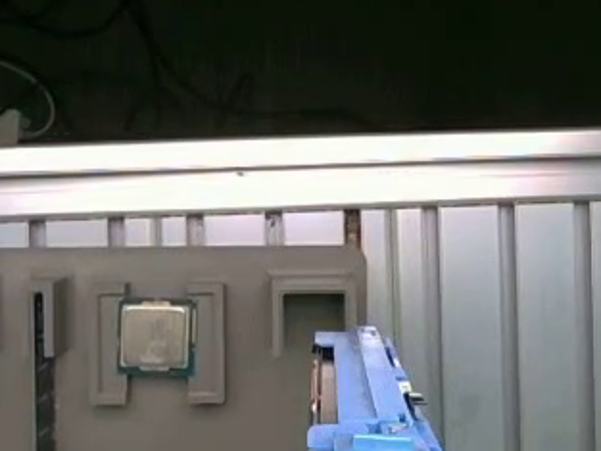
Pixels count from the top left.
Taking the point at 223,275 as the reference, the point at 413,52 is farther away by 2.7 feet.
Comparing the point at 58,118 with the point at 10,300, the object at greater depth is the point at 58,118.
Checking the point at 18,56 against the point at 569,332, the farther from the camera turns out to be the point at 18,56.
Seen from the camera, the point at 191,60 lies at a depth of 4.0 feet.
Going straight from the point at 413,52 to the point at 18,56 covers 2.1 feet.
